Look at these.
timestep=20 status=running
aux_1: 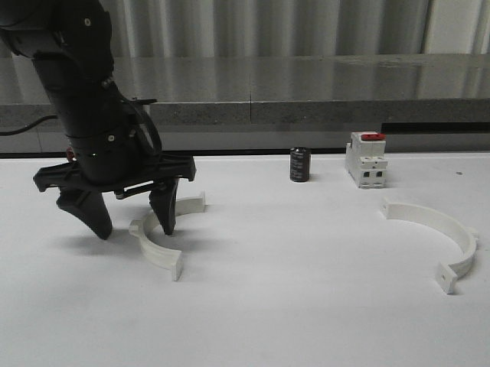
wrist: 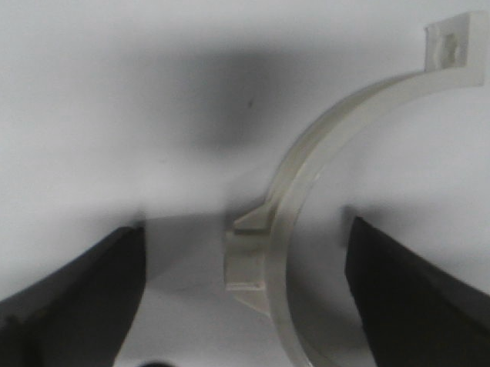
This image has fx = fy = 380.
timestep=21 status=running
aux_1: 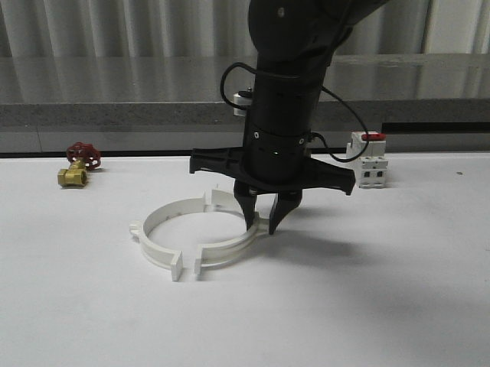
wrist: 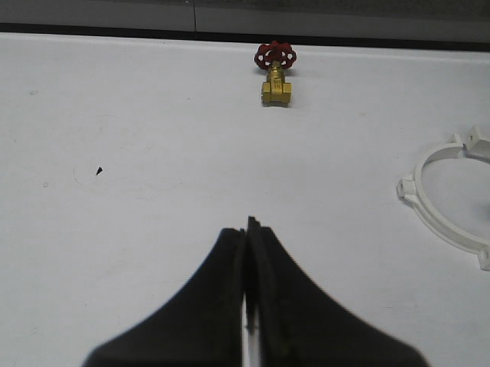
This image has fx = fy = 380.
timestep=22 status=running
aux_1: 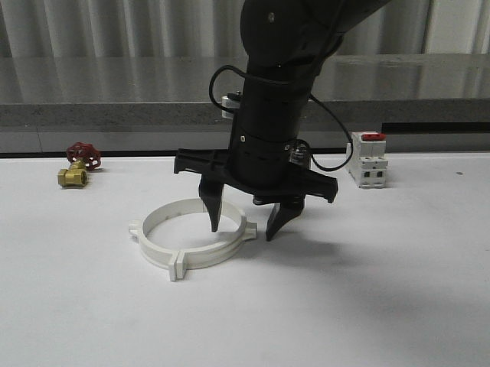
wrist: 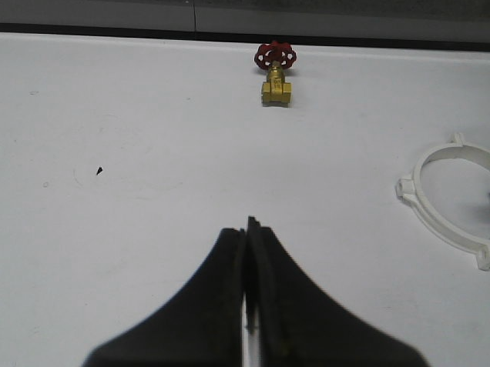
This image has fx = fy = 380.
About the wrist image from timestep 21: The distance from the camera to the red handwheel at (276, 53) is 46 cm.
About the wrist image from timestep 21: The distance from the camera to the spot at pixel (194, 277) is 9 cm.
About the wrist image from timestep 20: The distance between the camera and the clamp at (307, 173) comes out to 11 cm.
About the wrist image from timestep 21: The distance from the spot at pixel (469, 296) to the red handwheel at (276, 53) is 33 cm.
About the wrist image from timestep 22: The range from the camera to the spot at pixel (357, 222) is 37 cm.
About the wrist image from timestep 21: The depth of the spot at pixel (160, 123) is 43 cm.
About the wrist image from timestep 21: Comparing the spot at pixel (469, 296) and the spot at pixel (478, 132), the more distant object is the spot at pixel (478, 132).
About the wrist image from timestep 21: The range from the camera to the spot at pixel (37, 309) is 31 cm.
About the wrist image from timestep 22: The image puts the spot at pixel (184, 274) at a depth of 34 cm.
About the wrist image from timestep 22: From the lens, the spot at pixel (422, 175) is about 41 cm away.
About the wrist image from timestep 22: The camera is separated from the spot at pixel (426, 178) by 41 cm.
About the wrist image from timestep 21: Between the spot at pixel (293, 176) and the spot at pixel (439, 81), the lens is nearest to the spot at pixel (293, 176).
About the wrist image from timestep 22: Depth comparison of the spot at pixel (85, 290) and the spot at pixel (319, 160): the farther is the spot at pixel (319, 160).
